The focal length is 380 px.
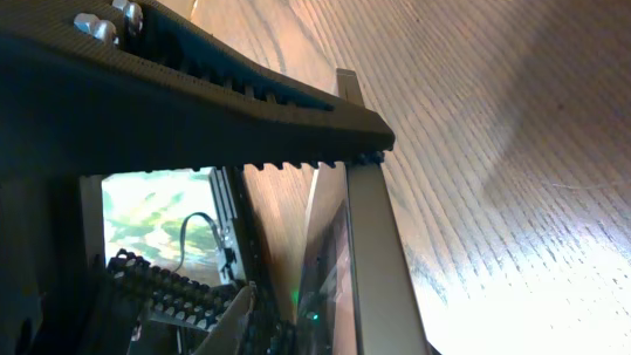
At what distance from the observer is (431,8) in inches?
9.23

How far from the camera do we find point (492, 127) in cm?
20.1

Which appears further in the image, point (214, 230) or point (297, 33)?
point (214, 230)

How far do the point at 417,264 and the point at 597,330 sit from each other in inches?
3.72

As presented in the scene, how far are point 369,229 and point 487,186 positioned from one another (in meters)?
0.154

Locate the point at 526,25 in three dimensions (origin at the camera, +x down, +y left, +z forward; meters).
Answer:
(-0.074, -0.102, 0.187)

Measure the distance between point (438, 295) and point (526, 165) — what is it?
0.296 feet

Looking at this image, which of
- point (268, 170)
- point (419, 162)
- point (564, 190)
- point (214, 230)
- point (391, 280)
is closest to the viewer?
point (391, 280)

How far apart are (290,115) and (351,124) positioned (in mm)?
15

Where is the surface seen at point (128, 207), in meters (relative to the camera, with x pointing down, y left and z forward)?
(0.095, 0.587, 1.156)

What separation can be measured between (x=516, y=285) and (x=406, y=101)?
0.408ft

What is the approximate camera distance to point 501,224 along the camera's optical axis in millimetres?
196

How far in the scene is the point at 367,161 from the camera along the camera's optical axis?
83 millimetres

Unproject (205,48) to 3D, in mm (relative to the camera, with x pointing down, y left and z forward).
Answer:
(-29, 24, 82)

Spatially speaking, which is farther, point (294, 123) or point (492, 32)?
point (492, 32)

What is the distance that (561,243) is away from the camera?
6.81 inches

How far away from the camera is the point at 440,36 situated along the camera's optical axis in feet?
0.749

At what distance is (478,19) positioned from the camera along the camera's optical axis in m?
0.208

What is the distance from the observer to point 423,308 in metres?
0.236

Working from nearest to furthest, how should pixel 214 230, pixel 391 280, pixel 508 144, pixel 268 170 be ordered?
pixel 391 280 → pixel 508 144 → pixel 268 170 → pixel 214 230

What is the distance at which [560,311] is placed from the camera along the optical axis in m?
0.173

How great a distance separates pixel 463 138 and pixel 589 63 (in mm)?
66

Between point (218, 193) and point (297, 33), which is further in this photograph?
point (218, 193)
